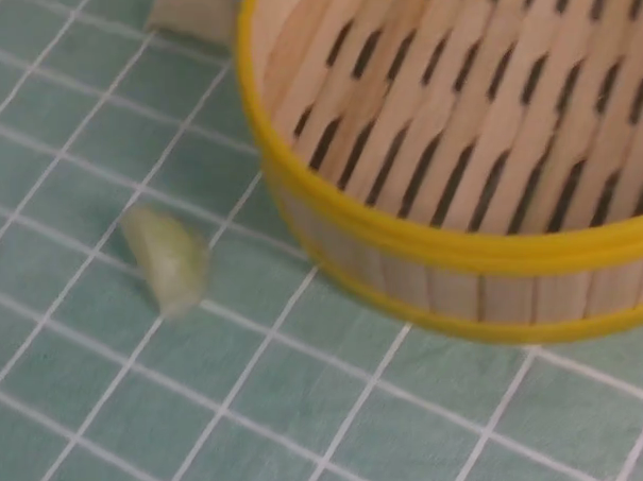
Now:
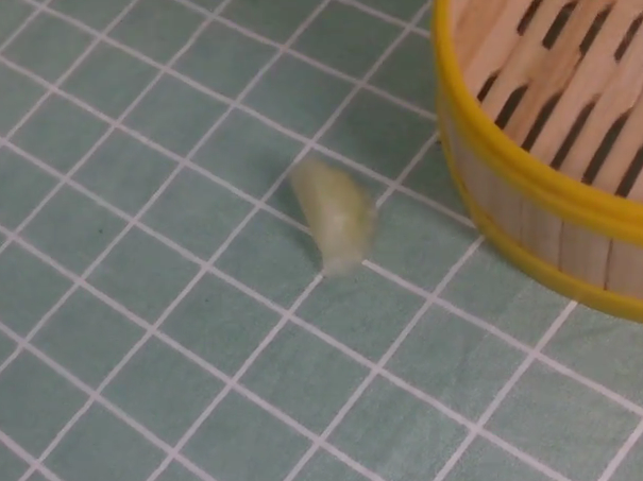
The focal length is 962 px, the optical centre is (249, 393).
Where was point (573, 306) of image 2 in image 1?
[407, 330]
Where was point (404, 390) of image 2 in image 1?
[250, 429]
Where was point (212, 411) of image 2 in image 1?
[56, 469]
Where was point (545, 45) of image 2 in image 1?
[354, 76]
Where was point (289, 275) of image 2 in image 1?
[128, 322]
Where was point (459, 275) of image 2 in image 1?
[296, 308]
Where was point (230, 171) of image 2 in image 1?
[62, 221]
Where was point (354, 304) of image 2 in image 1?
[194, 346]
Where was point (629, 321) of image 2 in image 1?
[461, 340]
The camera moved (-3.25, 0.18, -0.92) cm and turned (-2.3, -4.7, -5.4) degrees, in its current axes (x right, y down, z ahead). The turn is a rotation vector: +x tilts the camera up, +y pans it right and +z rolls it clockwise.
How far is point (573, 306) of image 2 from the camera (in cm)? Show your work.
Same point in image 1: (407, 330)
Lens distortion: small
Without the rotation = (407, 330) rotated by (2.3, 4.7, 5.4) degrees = (497, 309)
Disparity in x = 497 − 573 = -76 px
Pixels from centre = 497 − 249 = 248 px
Depth = (focal length × move right − pixels from centre × move ahead) ÷ disparity = (962 × (-3.25) − 248 × (-0.92)) ÷ (-76) = (-3126.5 − (-228.16)) ÷ (-76) = -2898.34 ÷ (-76) = 38.1 cm
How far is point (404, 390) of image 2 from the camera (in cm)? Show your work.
Same point in image 1: (250, 429)
Lens distortion: small
Without the rotation = (250, 429) rotated by (2.3, 4.7, 5.4) degrees = (327, 394)
Disparity in x = 327 − 404 = -77 px
Pixels from centre = 327 − 249 = 78 px
Depth = (focal length × move right − pixels from centre × move ahead) ÷ disparity = (962 × (-3.25) − 78 × (-0.92)) ÷ (-77) = (-3126.5 − (-71.76)) ÷ (-77) = -3054.74 ÷ (-77) = 39.7 cm
